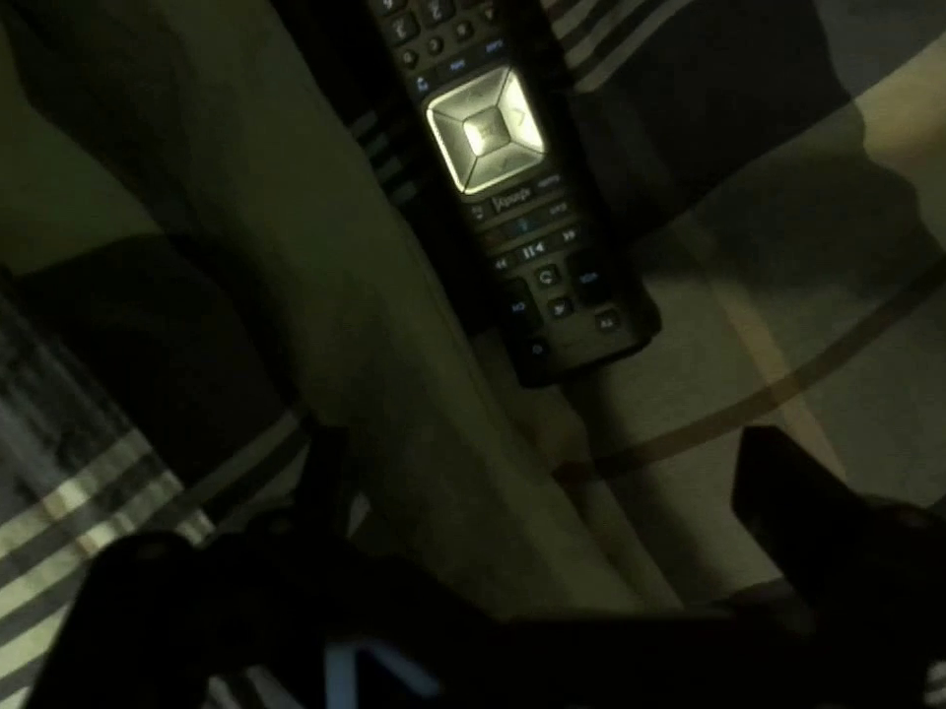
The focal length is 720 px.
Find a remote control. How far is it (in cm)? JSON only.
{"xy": [570, 303], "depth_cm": 27.1}
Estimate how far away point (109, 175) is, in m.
0.21
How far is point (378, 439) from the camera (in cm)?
25.9
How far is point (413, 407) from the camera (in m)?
0.26
